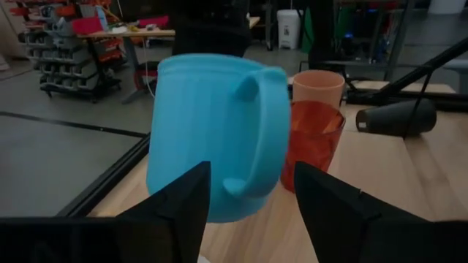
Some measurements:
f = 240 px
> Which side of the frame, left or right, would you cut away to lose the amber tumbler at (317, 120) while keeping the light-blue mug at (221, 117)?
right
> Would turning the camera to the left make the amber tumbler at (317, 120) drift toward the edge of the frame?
yes
